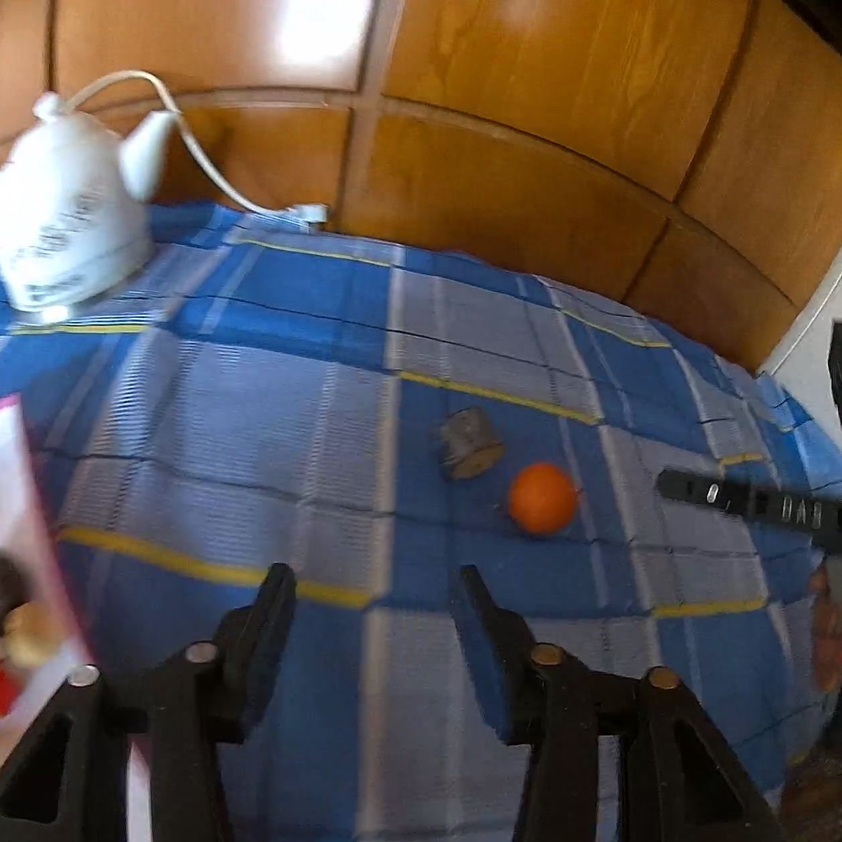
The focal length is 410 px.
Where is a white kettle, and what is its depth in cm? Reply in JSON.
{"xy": [61, 221], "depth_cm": 19.7}
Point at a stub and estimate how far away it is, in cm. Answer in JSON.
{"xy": [469, 445], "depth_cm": 21.3}
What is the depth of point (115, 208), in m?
0.229
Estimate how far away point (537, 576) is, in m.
0.207
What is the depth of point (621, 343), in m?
0.376
